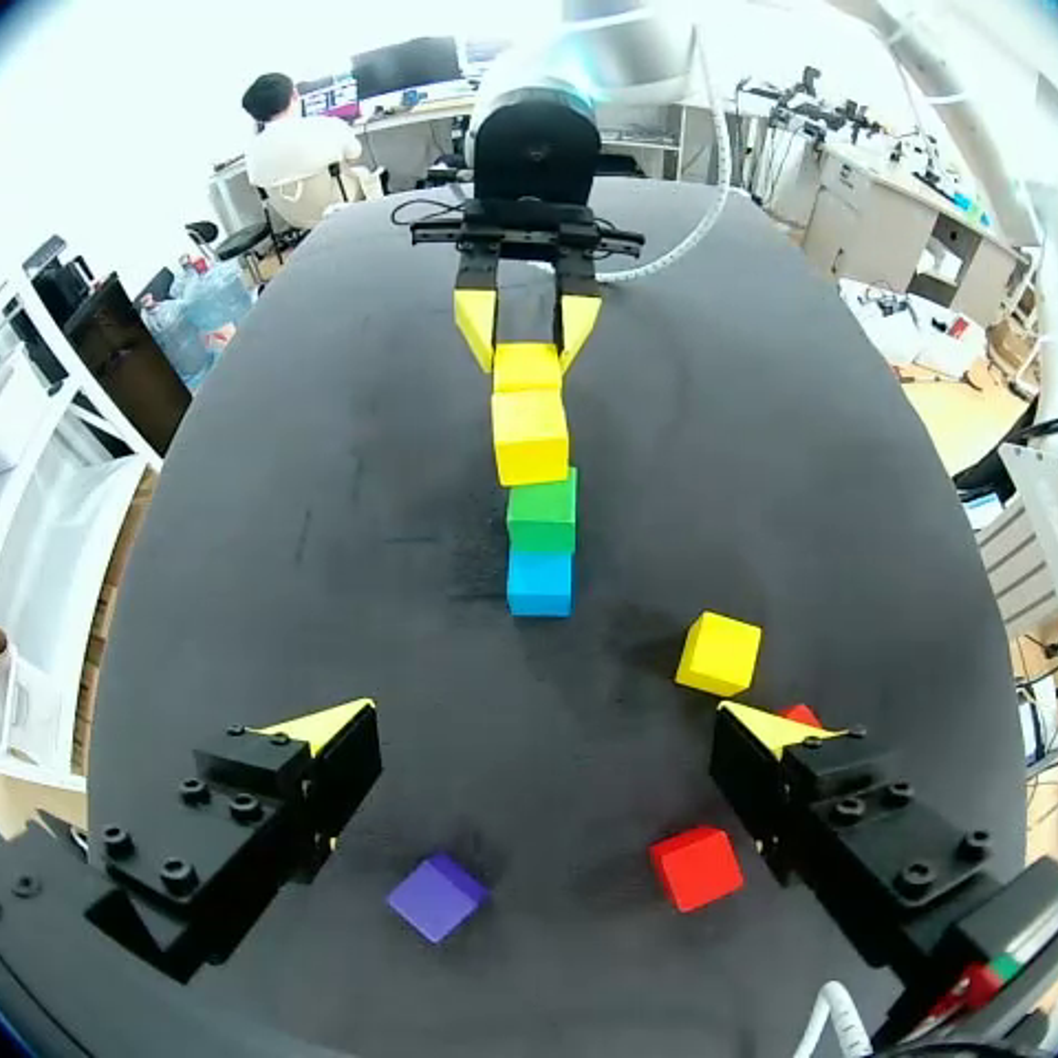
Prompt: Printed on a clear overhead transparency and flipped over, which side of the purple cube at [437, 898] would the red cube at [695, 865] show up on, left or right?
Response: left

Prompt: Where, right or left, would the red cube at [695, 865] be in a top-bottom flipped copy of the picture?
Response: right

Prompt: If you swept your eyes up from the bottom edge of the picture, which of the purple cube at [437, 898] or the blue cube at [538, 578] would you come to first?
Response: the purple cube

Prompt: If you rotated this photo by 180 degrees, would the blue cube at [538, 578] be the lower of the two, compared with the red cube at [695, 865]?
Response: yes

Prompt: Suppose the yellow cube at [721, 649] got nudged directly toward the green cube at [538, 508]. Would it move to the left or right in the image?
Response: left

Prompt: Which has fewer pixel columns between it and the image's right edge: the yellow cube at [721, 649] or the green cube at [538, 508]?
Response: the yellow cube

